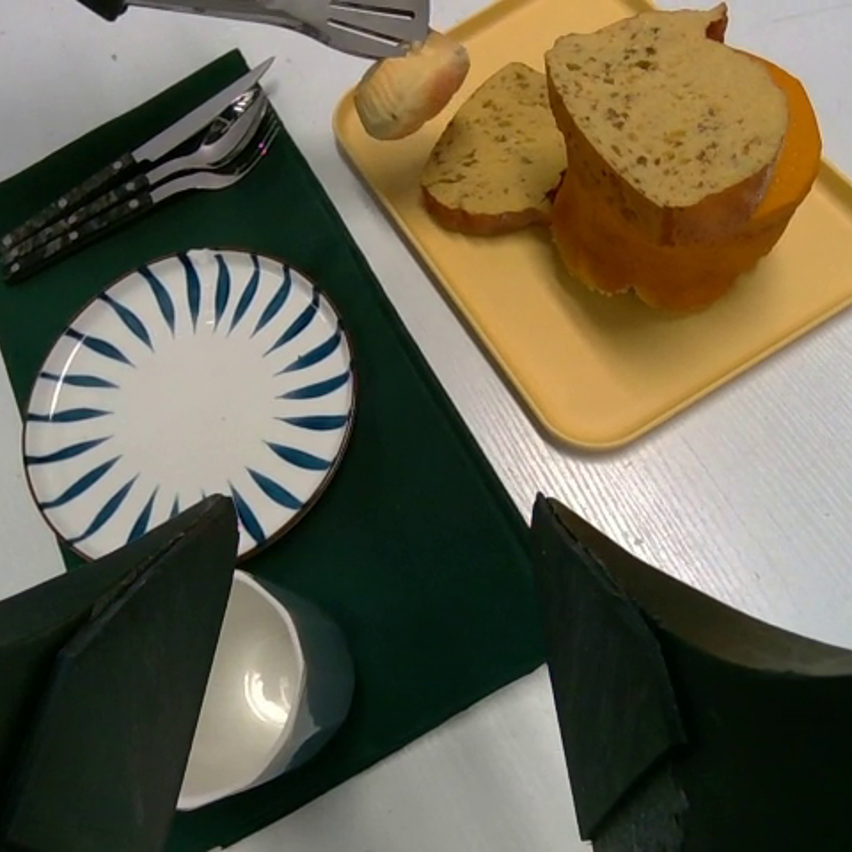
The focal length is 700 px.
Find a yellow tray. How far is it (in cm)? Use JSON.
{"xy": [590, 355], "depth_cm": 38.9}
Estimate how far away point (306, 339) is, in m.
0.41
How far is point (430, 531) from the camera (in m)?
0.36
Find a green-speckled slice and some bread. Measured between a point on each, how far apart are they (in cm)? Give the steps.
Green-speckled slice: at (497, 151), depth ≈ 41.9 cm
Bread: at (412, 86), depth ≈ 37.1 cm
Difference across the image ≈ 5.4 cm
Depth difference = 41.9 - 37.1 = 4.8 cm
Total distance = √(difference across the image² + depth difference²) = √(5.4² + 4.8²) = 7.2 cm
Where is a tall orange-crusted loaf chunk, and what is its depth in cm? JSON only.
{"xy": [678, 160], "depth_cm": 29.2}
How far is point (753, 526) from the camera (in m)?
0.35
